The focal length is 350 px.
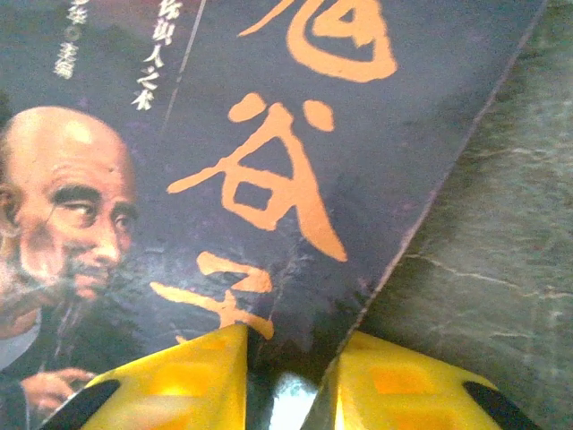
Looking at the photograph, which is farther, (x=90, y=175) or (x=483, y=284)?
(x=90, y=175)

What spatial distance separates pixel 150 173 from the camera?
101 mm

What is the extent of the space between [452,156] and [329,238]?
32 mm

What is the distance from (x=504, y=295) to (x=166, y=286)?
0.08 meters

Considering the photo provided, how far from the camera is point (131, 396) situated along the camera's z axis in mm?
59

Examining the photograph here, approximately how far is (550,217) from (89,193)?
119 millimetres

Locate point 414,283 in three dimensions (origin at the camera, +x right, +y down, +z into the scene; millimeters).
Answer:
(29, 17, 82)

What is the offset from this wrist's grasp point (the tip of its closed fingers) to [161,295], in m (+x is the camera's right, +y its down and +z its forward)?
(-0.037, -0.012, 0.005)

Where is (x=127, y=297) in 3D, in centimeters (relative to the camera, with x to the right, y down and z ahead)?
(-4.8, 2.5, 10.2)

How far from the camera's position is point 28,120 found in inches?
4.63

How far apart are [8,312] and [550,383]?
15.3cm

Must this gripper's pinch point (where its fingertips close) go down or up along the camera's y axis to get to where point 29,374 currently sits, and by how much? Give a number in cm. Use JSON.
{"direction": "down", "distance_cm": 1.8}

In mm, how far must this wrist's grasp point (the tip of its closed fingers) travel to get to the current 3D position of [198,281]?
30

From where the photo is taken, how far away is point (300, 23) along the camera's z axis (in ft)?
0.27

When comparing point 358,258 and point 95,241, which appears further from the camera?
point 95,241

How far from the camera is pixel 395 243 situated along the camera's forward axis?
0.08 meters

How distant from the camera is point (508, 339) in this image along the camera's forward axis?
0.231 feet

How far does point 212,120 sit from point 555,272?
0.08m

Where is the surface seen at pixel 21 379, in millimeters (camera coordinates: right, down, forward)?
(-89, 56, 116)

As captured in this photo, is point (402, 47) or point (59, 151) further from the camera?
point (59, 151)

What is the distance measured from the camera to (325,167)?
0.265 feet

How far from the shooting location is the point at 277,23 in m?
0.09

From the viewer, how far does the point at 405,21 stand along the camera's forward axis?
2.94 inches

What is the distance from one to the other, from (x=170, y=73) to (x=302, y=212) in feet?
0.18

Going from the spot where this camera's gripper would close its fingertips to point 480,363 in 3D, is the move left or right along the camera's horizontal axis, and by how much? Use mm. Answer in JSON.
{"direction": "right", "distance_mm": 40}
